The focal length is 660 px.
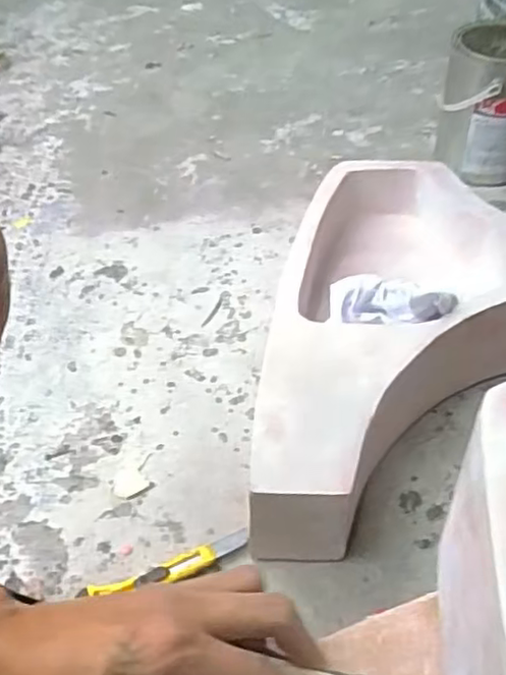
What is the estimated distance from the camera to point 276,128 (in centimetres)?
136.2

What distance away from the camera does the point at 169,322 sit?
937 mm

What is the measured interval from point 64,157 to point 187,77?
17.08 inches

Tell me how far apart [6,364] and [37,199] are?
405mm

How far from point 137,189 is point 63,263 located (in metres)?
0.234

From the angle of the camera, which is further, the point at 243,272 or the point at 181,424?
the point at 243,272

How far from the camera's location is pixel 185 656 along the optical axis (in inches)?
10.52

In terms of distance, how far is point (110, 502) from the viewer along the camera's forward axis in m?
0.728

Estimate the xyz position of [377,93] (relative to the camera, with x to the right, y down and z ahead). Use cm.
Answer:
(27.1, -53.0, 147.3)

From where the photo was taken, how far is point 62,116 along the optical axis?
1422mm

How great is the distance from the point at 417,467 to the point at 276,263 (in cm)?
41.7

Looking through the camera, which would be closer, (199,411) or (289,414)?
(289,414)

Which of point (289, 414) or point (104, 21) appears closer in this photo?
point (289, 414)

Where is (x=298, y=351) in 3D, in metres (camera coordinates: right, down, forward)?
(0.048, 0.015, 0.697)

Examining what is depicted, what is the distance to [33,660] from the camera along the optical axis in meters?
0.271

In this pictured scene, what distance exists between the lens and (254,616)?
0.957ft

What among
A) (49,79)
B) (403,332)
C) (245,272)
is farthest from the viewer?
(49,79)

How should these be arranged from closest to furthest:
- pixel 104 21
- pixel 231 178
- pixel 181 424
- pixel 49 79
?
pixel 181 424 → pixel 231 178 → pixel 49 79 → pixel 104 21

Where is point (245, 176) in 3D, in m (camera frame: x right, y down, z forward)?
(-0.013, -0.289, 1.216)

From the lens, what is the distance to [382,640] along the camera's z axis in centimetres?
34.5

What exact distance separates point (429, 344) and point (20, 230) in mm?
722

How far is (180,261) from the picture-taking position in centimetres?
103.2

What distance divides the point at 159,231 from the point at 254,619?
872mm
